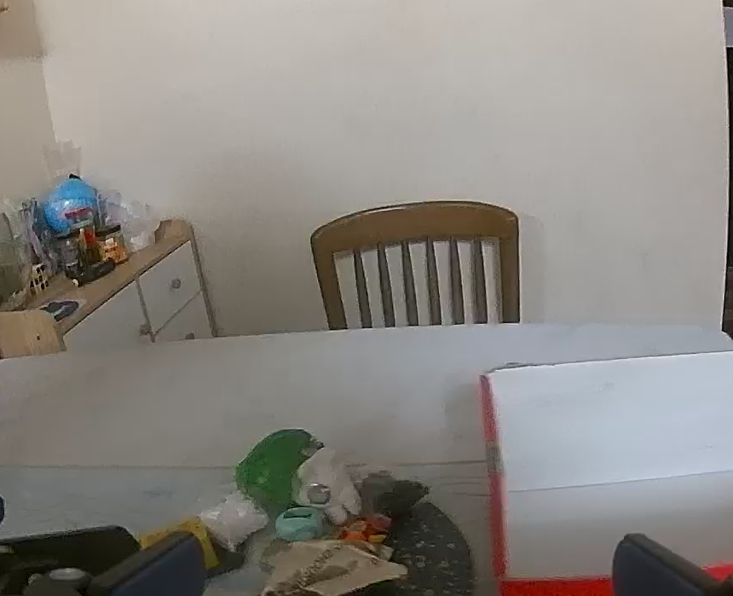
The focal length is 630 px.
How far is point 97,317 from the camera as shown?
42.67 inches

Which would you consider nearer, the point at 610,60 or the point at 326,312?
the point at 610,60

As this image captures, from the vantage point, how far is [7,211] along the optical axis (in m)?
1.19

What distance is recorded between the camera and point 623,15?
1188 millimetres

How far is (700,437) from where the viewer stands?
0.43 meters

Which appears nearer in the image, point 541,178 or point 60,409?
point 60,409

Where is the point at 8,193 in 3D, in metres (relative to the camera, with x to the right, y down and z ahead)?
(-0.821, -0.267, 1.294)

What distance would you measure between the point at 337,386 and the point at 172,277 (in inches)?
31.99

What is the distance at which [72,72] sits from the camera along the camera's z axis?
1414 mm

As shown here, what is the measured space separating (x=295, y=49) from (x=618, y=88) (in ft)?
2.28

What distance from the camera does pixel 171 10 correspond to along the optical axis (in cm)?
133.3

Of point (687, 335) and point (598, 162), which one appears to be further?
point (598, 162)

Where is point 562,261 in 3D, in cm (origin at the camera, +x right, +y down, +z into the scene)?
(44.0, -9.0, 139.8)

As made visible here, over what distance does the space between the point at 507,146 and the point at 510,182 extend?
0.08 meters

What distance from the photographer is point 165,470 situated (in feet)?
1.92

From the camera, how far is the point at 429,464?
53.8 centimetres

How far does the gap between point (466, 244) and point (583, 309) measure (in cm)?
31.8

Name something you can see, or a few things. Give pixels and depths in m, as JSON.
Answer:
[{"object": "green tassel", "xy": [274, 466], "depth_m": 0.494}, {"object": "wooden chair", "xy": [418, 266], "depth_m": 1.429}, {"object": "silver foil packet", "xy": [329, 566], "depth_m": 0.361}]
